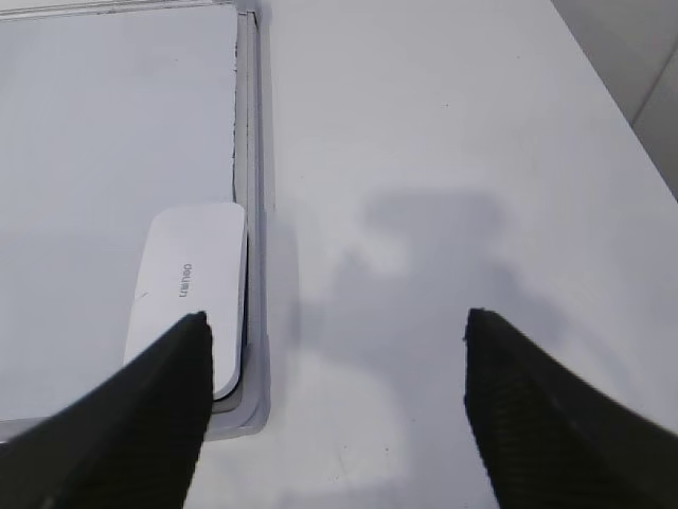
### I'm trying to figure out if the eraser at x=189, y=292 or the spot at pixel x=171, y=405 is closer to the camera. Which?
The spot at pixel x=171, y=405

